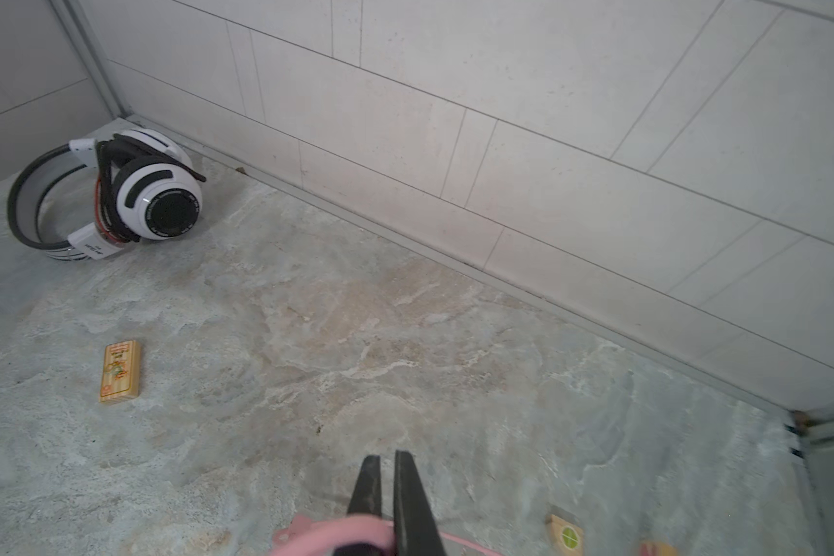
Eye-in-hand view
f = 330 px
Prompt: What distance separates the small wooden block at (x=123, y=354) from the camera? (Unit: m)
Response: around 0.357 meters

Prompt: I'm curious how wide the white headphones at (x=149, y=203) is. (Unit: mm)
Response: around 158 millimeters

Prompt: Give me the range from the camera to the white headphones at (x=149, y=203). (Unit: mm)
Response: around 394 millimeters

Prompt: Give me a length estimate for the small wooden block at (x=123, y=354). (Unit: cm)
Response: around 6.0 centimeters

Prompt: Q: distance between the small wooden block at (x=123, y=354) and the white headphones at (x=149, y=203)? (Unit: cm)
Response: around 16.5 centimeters

